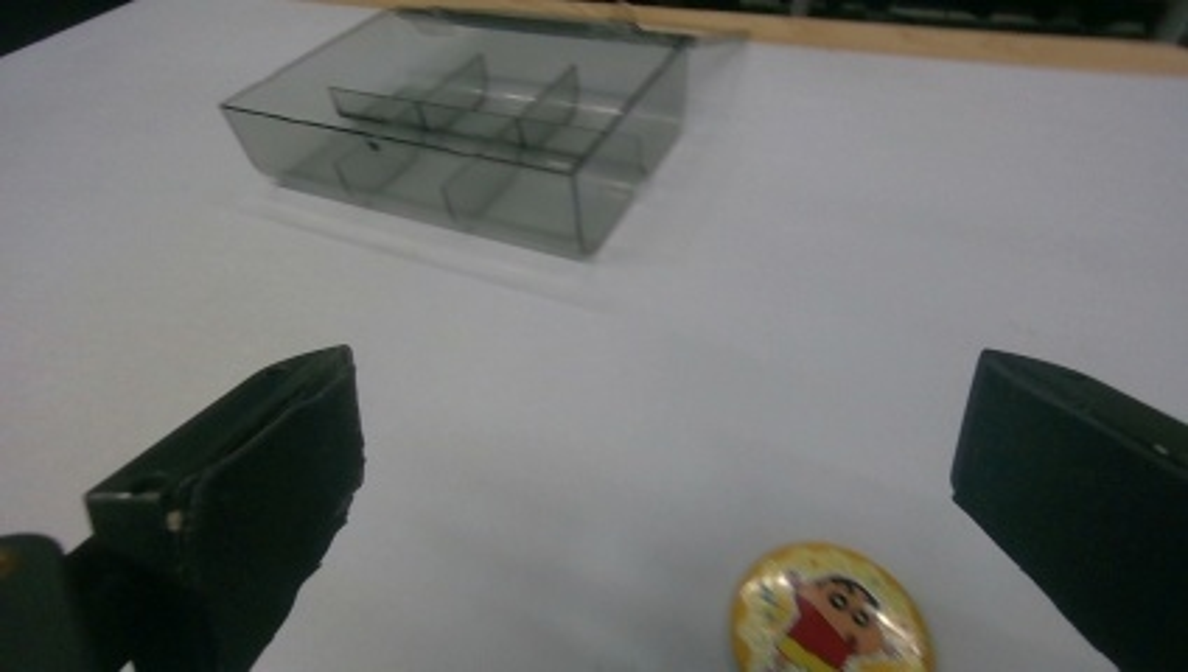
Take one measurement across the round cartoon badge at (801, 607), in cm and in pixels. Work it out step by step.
Actual size ≈ 4.2 cm
Endpoints: (735, 607), (914, 607)
Size in the image = 914 - 735 = 179 px
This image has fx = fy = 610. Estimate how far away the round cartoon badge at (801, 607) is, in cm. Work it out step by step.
Depth = focal length · actual size / size in the image = 610 · 4.2 / 179 = 14.3 cm
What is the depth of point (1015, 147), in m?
0.279
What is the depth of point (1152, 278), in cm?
21.6
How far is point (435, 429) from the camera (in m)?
0.198
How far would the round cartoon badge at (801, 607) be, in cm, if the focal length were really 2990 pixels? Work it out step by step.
Depth = focal length · actual size / size in the image = 2990 · 4.2 / 179 = 70.2 cm
